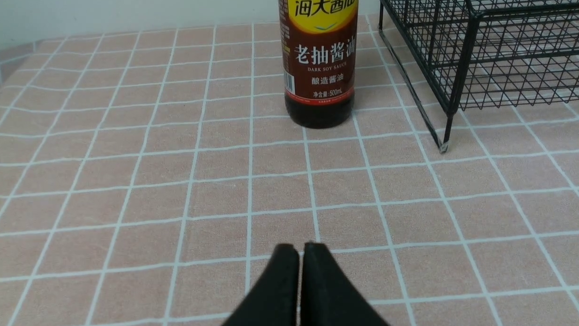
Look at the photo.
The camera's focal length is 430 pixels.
Depth reading at pixel (x=14, y=290)? Roughly is fine.
It's roughly 29cm from the lens.
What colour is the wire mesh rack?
Black
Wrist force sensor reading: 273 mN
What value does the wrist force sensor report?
The wrist force sensor reports 273 mN.
quick q: pixel (x=434, y=235) farther from cam than pixel (x=84, y=181)? Answer yes or no.
no
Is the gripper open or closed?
Closed, or nearly so
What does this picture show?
A dark bottle of soy sauce and part of a black wire mesh rack stand on a tiled surface, with dark gripper tips at the bottom edge.
